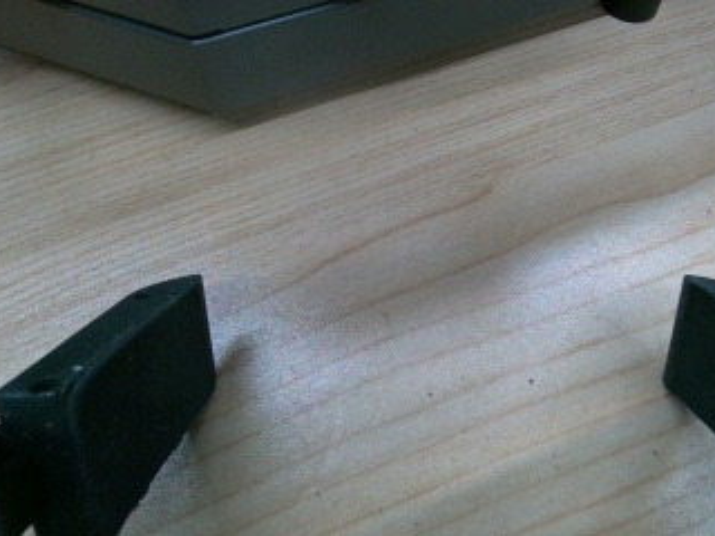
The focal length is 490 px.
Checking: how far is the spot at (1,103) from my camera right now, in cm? I'd estimate 13.9 centimeters.
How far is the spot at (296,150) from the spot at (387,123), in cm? My estimate is 2.5 centimeters.
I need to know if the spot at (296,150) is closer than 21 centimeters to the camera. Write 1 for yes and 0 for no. 1
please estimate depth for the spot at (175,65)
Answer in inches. Roughly 4.3 inches.
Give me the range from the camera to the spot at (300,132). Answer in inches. 5.0 inches from the camera.
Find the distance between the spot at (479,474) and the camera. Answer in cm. Estimated at 8.8 centimeters.
